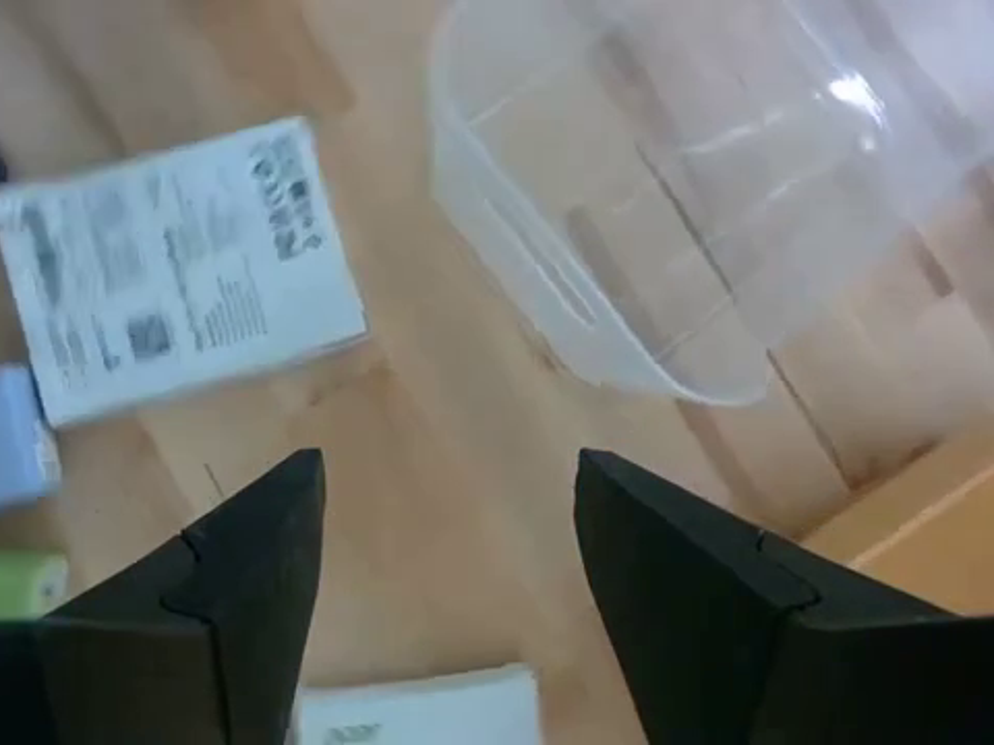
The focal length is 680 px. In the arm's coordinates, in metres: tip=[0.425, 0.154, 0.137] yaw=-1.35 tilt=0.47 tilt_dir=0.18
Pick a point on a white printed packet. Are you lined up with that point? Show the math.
White printed packet: at (179, 270)
Going straight down, the gripper lands at: (421, 464)
Offset right in the picture ≈ -0.084 m
Offset up in the picture ≈ 0.066 m
Picture right, in the arm's axes = (cos(yaw), sin(yaw)) = (cos(-1.35), sin(-1.35)) = (0.219, -0.976)
Picture up, in the arm's axes = (-sin(yaw), cos(yaw)) = (0.976, 0.219)
Move = offset right * picture right + offset up * picture up = -0.084 * (0.219, -0.976) + 0.066 * (0.976, 0.219) = (0.046, 0.096) m
New position = tip + move = (0.425, 0.154) + (0.046, 0.096) = (0.471, 0.250) m
Length of the move = sqrt(0.046^2 + 0.096^2) = 0.106 m
Lined up (within 0.02 m)? 0.106 >= 0.02, so no
